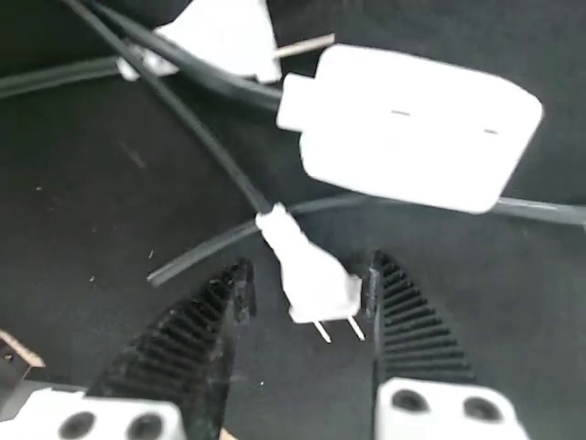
range the point at 259,425 to the small white two-prong plug at 316,284 (metres):
0.093
depth of the point at 499,96 (metres):
0.094
more distant of the small white two-prong plug at 316,284 / the white outlet block at 412,128:
small white two-prong plug
Euclidean distance the point at 414,318 to the white outlet block at 412,128 (metres):
0.044
depth of the point at 67,31 (metres):
0.108
larger camera distance the point at 259,425 or the point at 540,242:
point at 259,425
